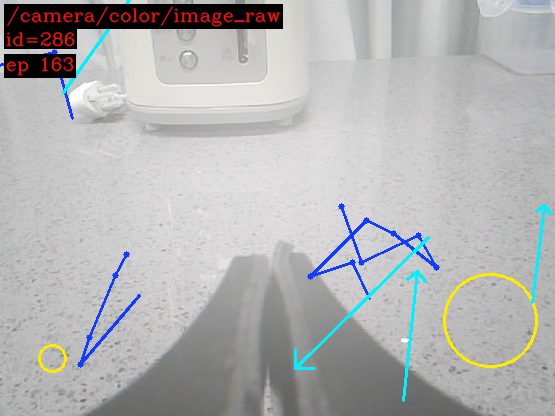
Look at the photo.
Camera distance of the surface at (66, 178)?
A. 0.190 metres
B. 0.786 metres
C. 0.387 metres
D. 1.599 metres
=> C.
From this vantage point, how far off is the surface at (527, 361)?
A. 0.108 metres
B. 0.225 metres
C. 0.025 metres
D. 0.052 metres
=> B.
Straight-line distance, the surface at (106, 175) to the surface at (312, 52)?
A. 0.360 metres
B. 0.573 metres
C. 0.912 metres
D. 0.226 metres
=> A.
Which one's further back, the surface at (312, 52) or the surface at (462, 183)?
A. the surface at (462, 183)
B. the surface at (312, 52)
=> B.
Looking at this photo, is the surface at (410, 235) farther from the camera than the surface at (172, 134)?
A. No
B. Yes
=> A.
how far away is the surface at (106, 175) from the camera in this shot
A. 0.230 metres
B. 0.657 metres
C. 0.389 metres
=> C.
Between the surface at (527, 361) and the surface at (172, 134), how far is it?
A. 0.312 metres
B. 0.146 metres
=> A.
